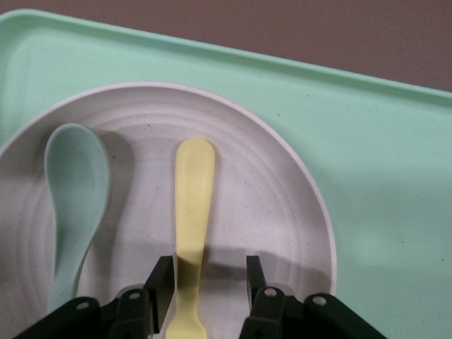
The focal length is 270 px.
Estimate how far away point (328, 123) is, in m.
0.163
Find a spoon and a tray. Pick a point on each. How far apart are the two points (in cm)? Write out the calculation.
Spoon: at (75, 158), depth ≈ 14.8 cm
Tray: at (371, 137), depth ≈ 16.3 cm
Offset in the image plane ≈ 17.0 cm
Depth offset = 16.3 - 14.8 = 1.5 cm
Distance = √(offset in the image plane² + depth offset²) = √(17.0² + 1.5²) = 17.1 cm
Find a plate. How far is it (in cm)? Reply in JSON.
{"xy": [269, 213], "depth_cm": 16.3}
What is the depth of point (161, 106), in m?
0.150
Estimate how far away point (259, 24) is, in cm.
16.2
